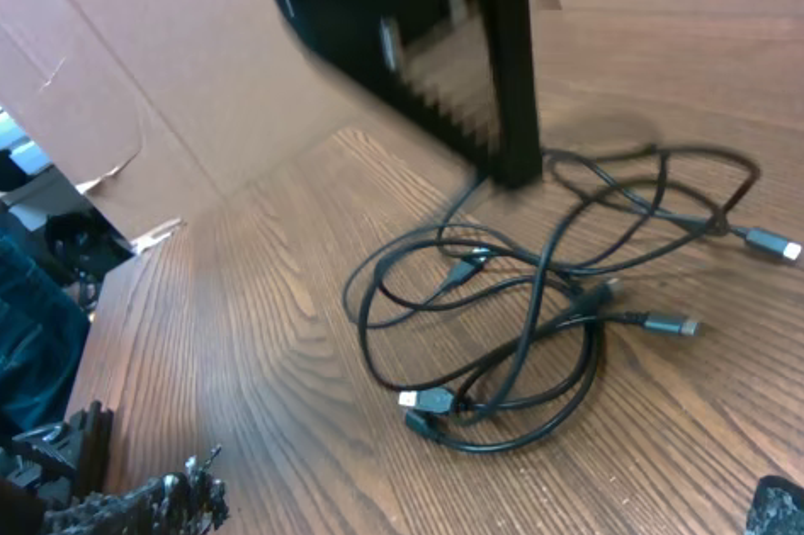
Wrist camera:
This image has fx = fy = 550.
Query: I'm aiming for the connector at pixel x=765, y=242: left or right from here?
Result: right
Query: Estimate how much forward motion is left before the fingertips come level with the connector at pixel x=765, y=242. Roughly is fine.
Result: roughly 0.24 m
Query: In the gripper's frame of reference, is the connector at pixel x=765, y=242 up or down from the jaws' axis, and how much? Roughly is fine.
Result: 0.03 m down
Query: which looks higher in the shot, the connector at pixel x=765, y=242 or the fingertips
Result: the connector at pixel x=765, y=242
